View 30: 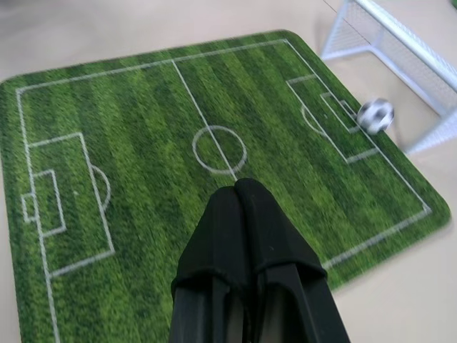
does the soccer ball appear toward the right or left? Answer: right
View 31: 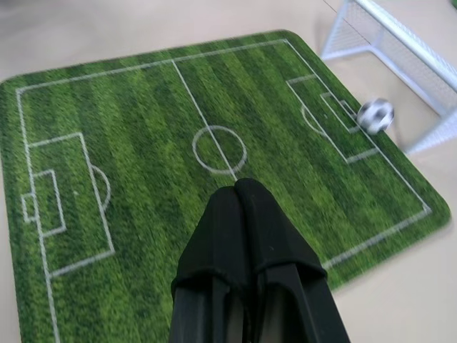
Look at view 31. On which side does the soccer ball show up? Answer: right
